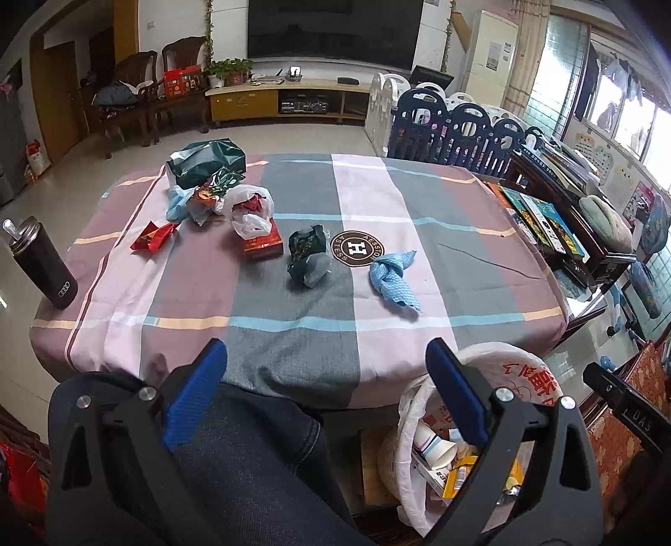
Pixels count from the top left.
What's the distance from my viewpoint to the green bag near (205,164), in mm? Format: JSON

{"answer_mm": 432}

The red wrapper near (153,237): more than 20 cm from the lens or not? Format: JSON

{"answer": true}

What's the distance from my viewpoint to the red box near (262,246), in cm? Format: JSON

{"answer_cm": 34.7}

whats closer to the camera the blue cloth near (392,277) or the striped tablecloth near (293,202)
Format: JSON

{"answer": "blue cloth"}

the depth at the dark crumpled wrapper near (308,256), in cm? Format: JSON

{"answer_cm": 30.1}

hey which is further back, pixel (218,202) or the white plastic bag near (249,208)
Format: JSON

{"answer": "pixel (218,202)"}

